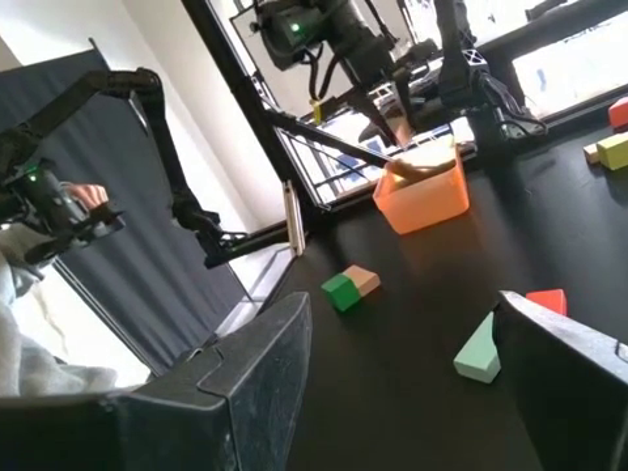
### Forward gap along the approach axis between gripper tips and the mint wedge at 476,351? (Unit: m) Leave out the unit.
0.180

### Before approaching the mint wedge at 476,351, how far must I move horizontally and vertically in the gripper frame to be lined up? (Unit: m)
right 0.073 / down 0.142

